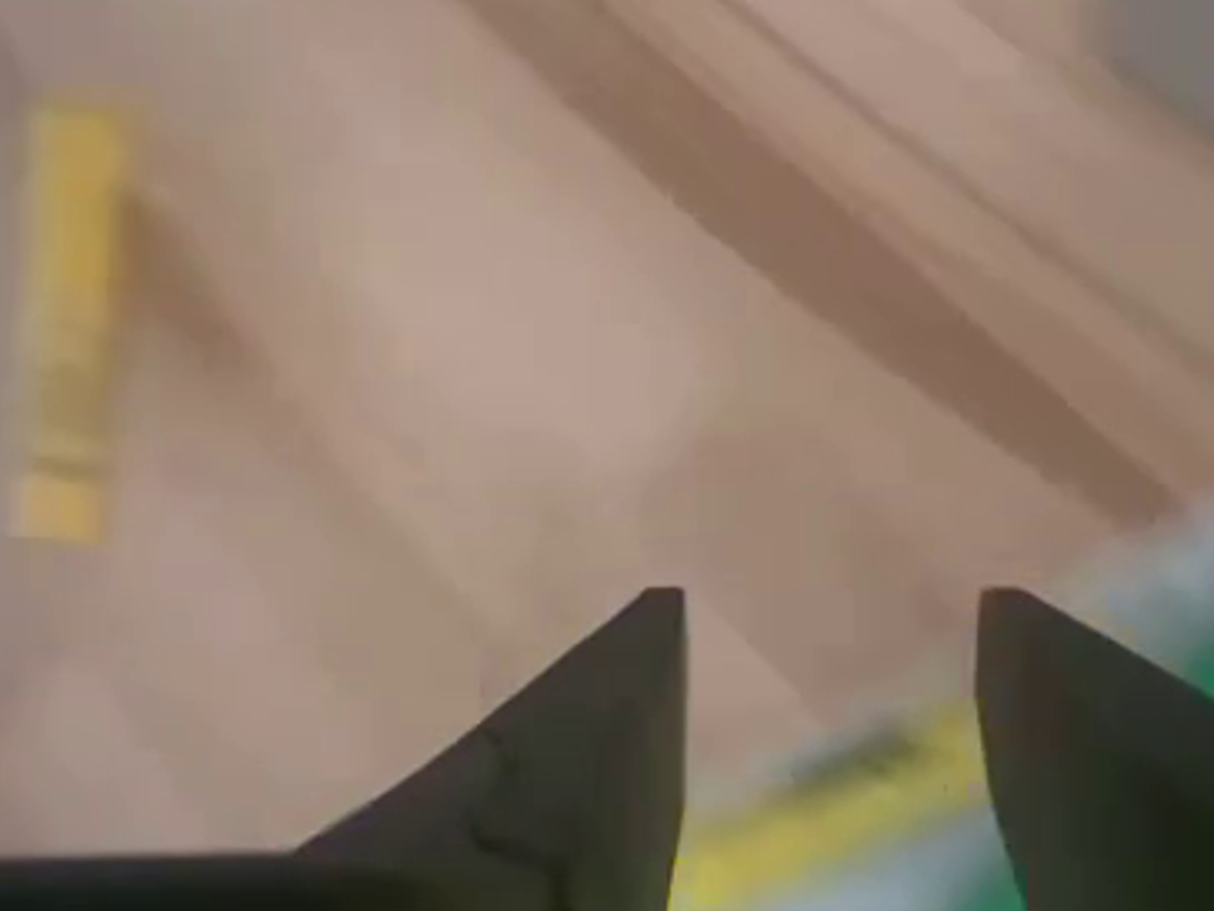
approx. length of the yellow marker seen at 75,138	13.6 centimetres
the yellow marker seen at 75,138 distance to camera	33.6 centimetres
